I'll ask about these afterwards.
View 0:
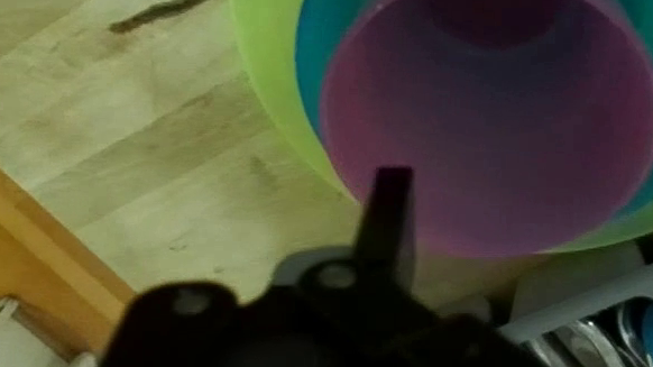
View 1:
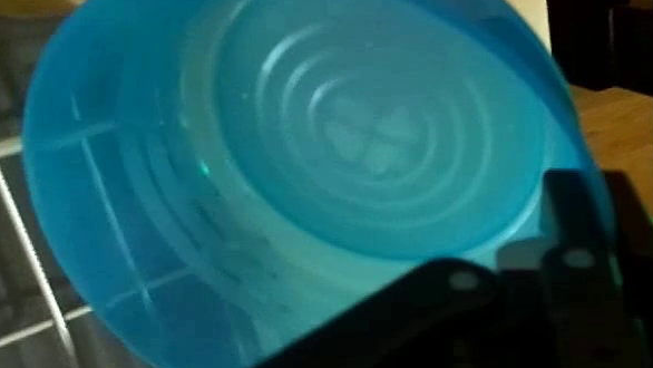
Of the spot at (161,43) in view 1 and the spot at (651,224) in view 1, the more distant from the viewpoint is the spot at (161,43) in view 1.
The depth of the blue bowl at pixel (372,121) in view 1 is 0.193m.
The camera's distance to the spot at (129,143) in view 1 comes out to 0.197m.
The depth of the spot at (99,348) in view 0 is 1.862m.
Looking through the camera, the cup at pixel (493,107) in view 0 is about 0.228m away.
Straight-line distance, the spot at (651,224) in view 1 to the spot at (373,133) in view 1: 0.076m.
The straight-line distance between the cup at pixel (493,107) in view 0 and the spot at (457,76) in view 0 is 0.018m.
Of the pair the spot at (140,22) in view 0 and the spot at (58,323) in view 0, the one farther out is the spot at (58,323) in view 0.
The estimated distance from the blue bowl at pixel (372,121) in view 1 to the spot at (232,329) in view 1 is 0.064m.
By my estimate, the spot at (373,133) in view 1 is 0.195m from the camera.
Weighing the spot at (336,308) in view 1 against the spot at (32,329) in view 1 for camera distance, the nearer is the spot at (336,308) in view 1.
